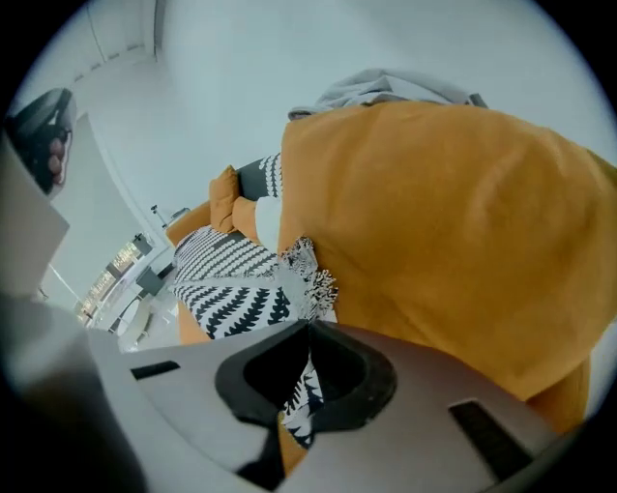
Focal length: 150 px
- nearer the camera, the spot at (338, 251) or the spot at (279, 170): the spot at (338, 251)
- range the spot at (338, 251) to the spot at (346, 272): 2.5 cm
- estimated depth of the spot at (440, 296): 8.2 cm
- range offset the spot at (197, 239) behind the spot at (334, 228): 72.2 cm
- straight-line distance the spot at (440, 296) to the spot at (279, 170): 49.1 cm
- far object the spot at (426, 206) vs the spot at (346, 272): the spot at (346, 272)
